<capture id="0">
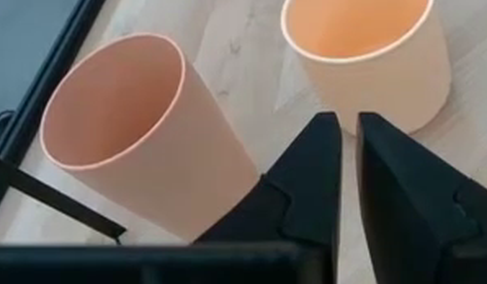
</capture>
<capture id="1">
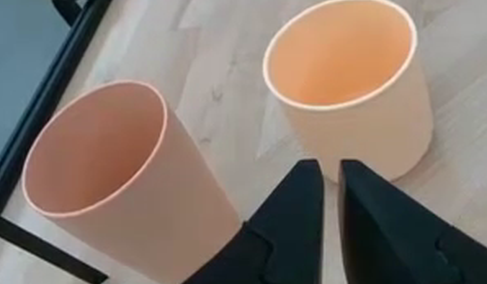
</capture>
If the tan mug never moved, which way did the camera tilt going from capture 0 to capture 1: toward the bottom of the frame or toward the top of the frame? toward the top of the frame
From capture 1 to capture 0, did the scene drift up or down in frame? up
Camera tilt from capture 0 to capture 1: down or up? up
